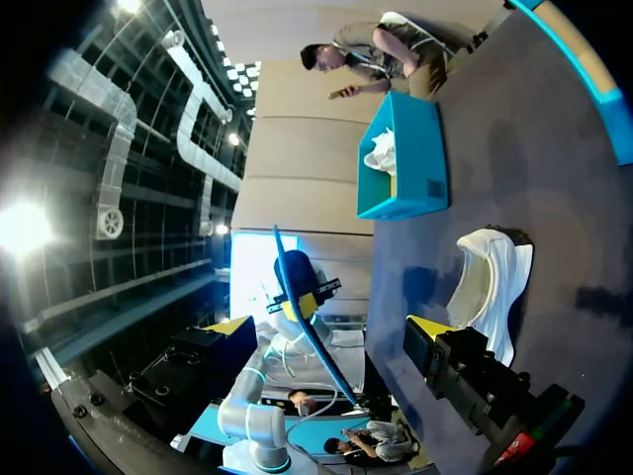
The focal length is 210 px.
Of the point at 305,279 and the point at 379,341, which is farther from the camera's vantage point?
the point at 379,341

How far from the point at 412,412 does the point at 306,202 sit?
203.3cm

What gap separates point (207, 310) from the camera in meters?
5.359

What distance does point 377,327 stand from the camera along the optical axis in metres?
0.870

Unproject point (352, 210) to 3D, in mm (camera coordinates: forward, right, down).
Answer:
(2204, 231, -353)

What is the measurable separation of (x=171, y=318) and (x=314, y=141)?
5210mm

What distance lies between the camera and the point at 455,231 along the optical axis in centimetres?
40.4

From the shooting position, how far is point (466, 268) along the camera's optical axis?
266 mm

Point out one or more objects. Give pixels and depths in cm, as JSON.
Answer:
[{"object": "shoe", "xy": [492, 285], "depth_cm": 20.4}, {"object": "insole", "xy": [309, 332], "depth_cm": 23.2}]

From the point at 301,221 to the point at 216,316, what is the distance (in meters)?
5.212

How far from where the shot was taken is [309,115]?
2198 mm

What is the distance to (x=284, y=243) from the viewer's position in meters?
1.935

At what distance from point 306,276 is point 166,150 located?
5072mm

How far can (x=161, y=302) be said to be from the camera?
3408mm

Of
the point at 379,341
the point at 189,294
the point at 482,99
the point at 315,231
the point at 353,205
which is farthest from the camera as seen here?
the point at 189,294

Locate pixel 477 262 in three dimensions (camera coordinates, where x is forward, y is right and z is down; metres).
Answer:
(0.260, 0.223, 0.030)

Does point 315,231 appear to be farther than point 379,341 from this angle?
Yes

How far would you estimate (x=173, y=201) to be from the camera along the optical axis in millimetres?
3938
